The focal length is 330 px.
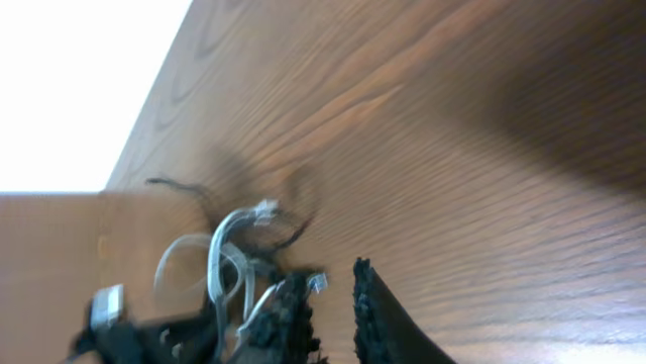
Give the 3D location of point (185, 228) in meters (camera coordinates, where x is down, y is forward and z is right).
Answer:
(0.070, 0.483, -0.200)

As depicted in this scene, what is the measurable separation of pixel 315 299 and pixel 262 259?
0.082 m

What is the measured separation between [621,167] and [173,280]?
54.9 cm

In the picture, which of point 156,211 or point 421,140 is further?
point 156,211

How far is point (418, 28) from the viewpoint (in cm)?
20.9

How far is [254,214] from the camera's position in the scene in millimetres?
339

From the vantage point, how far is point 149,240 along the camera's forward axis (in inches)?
23.99

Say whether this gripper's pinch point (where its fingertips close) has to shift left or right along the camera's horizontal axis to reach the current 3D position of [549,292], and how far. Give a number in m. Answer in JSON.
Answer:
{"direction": "right", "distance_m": 0.110}

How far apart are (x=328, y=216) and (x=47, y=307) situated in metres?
0.875

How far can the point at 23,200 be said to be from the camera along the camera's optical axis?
0.817 m

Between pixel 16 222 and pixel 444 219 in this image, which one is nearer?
pixel 444 219

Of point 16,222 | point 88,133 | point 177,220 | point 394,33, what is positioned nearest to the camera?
point 394,33

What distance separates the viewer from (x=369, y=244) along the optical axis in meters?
0.234

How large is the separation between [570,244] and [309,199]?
18.3 centimetres

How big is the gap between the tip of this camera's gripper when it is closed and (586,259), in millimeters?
130

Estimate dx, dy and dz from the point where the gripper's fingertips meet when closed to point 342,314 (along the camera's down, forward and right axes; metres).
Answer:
(0.068, 0.157, 0.018)

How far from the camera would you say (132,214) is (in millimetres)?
695

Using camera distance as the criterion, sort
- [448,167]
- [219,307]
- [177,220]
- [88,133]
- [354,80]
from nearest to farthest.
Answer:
[448,167] < [354,80] < [219,307] < [177,220] < [88,133]

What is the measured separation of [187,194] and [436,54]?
39.8 centimetres

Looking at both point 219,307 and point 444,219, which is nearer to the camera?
point 444,219

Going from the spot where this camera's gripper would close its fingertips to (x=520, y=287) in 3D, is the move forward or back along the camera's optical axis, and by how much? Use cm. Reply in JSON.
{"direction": "forward", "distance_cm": 6.9}

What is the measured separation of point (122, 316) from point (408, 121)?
30.5 centimetres

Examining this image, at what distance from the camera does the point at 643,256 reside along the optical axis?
0.132 meters

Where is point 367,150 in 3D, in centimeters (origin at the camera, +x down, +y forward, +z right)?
(-2.2, 23.7, 3.5)

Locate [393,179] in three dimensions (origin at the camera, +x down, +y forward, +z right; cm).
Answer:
(-0.1, 22.1, 4.9)

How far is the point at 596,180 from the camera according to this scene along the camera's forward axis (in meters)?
0.143

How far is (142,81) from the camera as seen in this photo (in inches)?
23.92
